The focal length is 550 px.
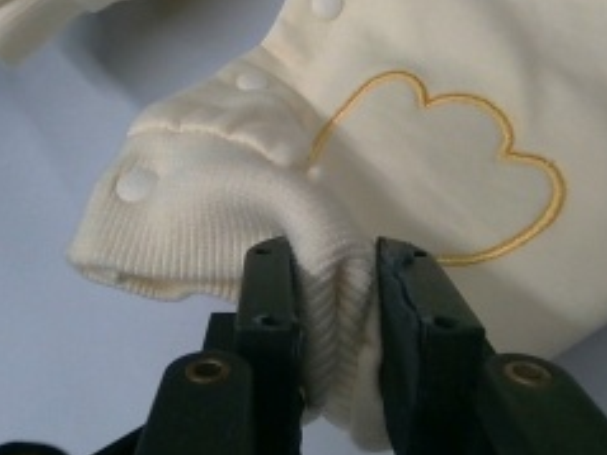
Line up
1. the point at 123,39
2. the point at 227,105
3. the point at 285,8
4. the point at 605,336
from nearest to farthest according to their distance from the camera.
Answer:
1. the point at 605,336
2. the point at 227,105
3. the point at 285,8
4. the point at 123,39

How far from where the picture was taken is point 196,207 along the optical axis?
12.6cm

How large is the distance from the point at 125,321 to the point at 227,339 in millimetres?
112

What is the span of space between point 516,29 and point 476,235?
57 mm

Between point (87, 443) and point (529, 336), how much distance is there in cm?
13.7

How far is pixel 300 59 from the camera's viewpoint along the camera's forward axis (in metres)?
0.17

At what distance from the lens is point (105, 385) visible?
0.576 ft

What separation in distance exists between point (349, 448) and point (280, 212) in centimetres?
6.8

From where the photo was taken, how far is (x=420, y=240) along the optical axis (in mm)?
127

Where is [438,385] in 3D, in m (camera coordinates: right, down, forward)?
(0.018, 0.021, 0.073)

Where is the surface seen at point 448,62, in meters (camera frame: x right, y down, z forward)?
(0.038, -0.044, 0.149)

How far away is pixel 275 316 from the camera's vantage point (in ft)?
0.25

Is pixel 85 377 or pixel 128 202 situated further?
pixel 85 377

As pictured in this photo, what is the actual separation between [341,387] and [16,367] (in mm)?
151

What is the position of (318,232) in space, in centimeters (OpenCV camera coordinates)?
(0.3, 0.1, 10.0)

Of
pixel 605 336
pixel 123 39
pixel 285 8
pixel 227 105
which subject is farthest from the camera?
pixel 123 39

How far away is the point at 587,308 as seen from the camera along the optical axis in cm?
10.1

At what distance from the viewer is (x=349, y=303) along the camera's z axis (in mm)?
95

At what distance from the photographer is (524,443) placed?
5.7 centimetres

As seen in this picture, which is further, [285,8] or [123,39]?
[123,39]

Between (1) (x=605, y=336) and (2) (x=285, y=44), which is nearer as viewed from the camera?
(1) (x=605, y=336)

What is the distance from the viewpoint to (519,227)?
11.6 centimetres
